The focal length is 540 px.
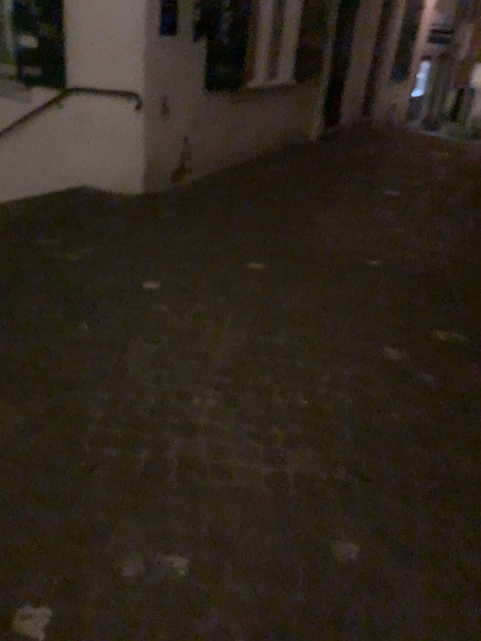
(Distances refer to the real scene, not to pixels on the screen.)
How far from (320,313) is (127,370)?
4.14 feet

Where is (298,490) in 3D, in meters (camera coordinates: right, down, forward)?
(0.20, 0.62, 1.90)

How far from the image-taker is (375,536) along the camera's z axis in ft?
5.73

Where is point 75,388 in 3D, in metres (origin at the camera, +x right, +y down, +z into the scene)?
(-0.70, 0.32, 2.32)

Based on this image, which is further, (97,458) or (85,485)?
(97,458)

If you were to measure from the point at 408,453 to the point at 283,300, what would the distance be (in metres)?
1.38

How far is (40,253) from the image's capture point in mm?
3664

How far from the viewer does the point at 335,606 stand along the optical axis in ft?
4.90

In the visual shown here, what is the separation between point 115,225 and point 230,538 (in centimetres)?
305

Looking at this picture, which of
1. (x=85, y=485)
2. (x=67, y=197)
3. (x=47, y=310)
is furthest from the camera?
(x=67, y=197)

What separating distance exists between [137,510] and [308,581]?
0.57 meters

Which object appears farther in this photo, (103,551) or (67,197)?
(67,197)

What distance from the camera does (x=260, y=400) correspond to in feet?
7.77

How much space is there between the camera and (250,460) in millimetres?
2016

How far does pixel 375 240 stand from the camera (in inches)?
181

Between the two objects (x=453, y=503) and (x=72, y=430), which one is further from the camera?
(x=72, y=430)

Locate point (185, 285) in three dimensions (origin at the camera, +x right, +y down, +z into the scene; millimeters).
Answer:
(-333, -173, 3344)

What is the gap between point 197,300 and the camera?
3.18 metres

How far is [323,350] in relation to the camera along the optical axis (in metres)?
2.81

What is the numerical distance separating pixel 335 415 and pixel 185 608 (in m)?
1.09

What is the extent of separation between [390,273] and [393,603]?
2.76m

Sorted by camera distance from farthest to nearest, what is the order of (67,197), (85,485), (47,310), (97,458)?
(67,197)
(47,310)
(97,458)
(85,485)

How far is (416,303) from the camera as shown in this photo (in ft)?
11.6
